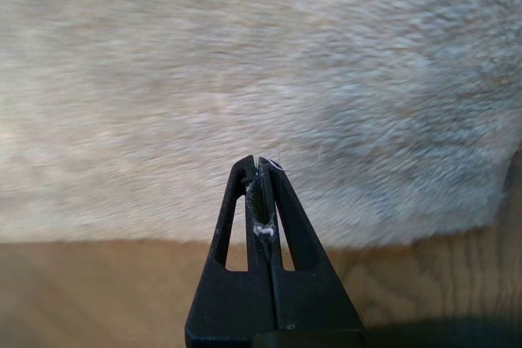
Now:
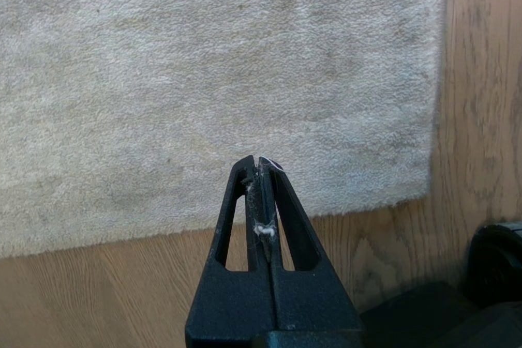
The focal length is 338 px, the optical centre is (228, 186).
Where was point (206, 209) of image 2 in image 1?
[101, 221]
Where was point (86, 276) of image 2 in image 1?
[16, 266]
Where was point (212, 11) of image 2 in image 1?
out of view
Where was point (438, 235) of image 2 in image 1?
[504, 273]
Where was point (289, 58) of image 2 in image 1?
out of view
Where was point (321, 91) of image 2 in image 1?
[225, 26]
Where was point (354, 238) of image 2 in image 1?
[343, 263]
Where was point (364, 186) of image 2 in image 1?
[345, 214]
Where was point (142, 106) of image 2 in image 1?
out of view
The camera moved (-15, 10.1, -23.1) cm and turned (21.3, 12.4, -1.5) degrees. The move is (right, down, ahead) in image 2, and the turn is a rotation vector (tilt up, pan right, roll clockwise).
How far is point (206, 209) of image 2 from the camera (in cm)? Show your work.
In image 1: (101, 221)
Lens distortion: small
With the camera's turn undone = (101, 221) rotated by (-21.3, -12.4, 1.5) degrees = (-19, 369)
Shift in x = -19 - 206 = -225 px
Pixels from centre = -19 - 228 = -247 px
Depth = (focal length × move right - pixels from centre × move ahead) / shift = (338 × (-15) - (-247) × (-23.1)) / (-225) = (-5070 - 5705.7) / (-225) = -10775.7 / (-225) = 47.9 cm
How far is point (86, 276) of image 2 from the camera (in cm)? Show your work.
In image 1: (16, 266)
Lens distortion: small
With the camera's turn undone = (16, 266) rotated by (-21.3, -12.4, 1.5) degrees = (-173, 448)
Shift in x = -173 - 86 = -259 px
Pixels from centre = -173 - 228 = -401 px
Depth = (focal length × move right - pixels from centre × move ahead) / shift = (338 × (-15) - (-401) × (-23.1)) / (-259) = (-5070 - 9263.1) / (-259) = -14333.1 / (-259) = 55.3 cm
